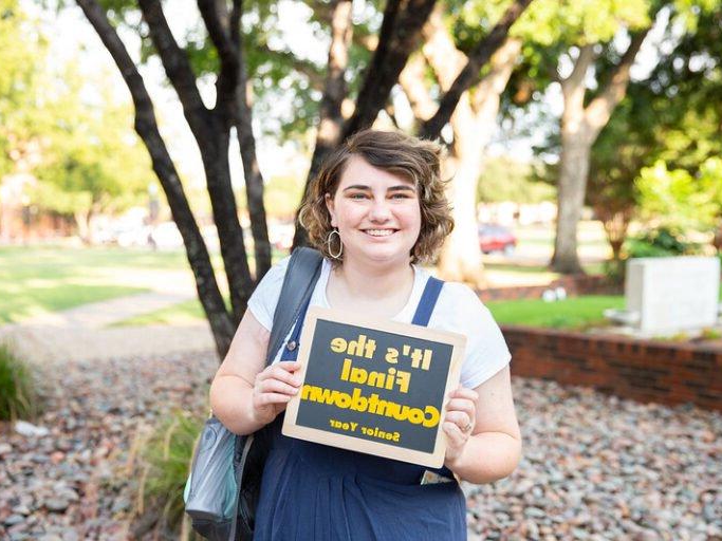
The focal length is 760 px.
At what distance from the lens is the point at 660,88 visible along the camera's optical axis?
21225 millimetres

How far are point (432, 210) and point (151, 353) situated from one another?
8.81 m

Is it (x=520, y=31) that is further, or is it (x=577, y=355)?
(x=520, y=31)

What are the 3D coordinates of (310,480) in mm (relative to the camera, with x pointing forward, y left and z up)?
(1663, 112, -462)

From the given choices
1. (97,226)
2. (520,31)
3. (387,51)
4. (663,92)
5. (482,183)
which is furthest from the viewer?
(482,183)

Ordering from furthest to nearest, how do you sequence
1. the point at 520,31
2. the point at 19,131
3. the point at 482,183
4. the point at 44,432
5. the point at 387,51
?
the point at 482,183 > the point at 19,131 > the point at 520,31 > the point at 44,432 > the point at 387,51

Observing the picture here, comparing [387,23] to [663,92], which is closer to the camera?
[387,23]

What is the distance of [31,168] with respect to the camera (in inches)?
1667

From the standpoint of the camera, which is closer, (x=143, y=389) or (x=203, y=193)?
(x=143, y=389)

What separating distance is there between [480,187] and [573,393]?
62.9 metres

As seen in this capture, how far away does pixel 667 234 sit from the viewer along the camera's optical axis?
13.3 metres

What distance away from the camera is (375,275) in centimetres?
173

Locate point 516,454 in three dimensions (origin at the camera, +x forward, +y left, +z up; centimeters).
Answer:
(166, -34, -41)

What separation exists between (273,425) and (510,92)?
65.7 ft

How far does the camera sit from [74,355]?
9888mm

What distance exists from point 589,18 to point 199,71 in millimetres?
6580

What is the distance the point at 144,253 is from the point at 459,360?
39.4 m

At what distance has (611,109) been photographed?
62.8 ft

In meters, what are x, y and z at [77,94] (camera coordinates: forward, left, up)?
(39.65, 14.87, 9.24)

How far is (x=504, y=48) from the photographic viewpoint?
14447 mm

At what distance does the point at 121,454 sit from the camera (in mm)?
4815

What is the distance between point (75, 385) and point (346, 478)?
633cm

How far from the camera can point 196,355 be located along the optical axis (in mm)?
9499
